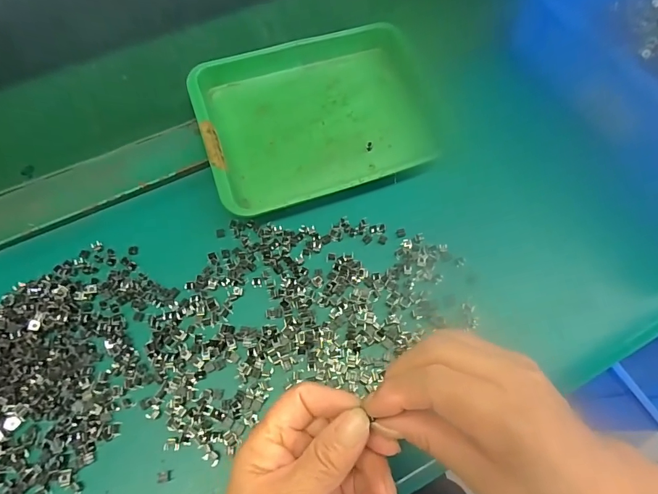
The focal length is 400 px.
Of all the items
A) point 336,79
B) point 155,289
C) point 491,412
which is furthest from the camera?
point 336,79

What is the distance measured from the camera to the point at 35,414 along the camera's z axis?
27.0cm

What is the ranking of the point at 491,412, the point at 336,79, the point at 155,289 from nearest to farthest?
the point at 491,412, the point at 155,289, the point at 336,79

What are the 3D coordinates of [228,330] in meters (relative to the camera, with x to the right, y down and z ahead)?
(-0.075, 0.062, 0.297)

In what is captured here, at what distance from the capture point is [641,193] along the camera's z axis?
1.147ft

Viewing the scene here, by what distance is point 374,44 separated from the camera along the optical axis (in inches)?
16.12

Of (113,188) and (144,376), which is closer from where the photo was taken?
(144,376)

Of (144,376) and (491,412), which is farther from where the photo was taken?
(144,376)

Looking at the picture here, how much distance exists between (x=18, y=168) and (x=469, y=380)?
425mm

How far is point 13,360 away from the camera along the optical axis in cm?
28.3

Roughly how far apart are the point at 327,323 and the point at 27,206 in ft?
0.934

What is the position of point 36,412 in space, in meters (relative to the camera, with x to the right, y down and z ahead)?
(-0.198, 0.112, 0.271)

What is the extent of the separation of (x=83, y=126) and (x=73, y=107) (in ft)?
0.095

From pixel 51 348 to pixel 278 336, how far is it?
0.533 ft

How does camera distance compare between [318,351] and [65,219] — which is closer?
[318,351]

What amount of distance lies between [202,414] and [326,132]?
25.9 centimetres

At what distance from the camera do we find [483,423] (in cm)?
17.2

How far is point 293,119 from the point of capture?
1.252 ft

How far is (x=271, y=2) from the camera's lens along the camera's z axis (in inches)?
18.29

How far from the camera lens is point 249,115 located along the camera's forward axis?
0.377 meters

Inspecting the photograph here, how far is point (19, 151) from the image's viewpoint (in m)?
0.381

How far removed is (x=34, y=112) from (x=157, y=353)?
297 mm

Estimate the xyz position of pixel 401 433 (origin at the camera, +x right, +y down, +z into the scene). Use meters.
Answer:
(0.036, 0.093, 0.199)
